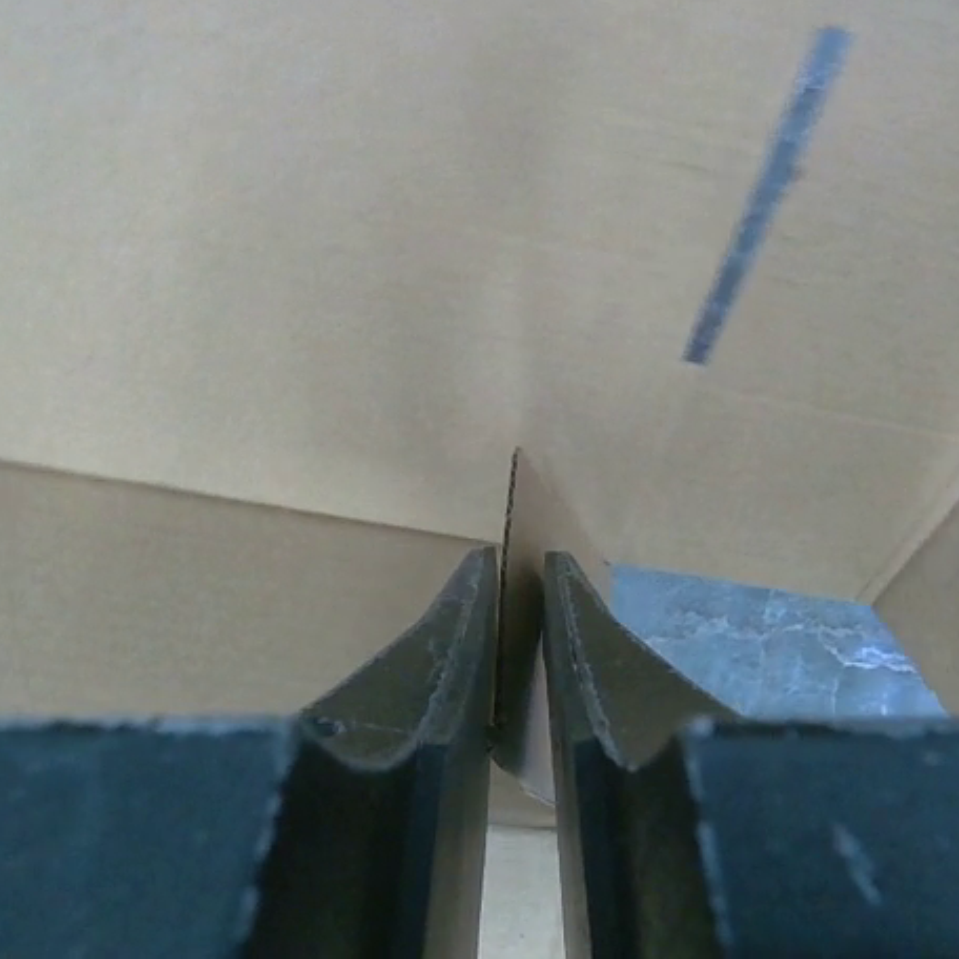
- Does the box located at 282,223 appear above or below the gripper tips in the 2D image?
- Above
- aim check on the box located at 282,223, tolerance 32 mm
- No
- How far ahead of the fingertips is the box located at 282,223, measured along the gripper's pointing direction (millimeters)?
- 41 mm
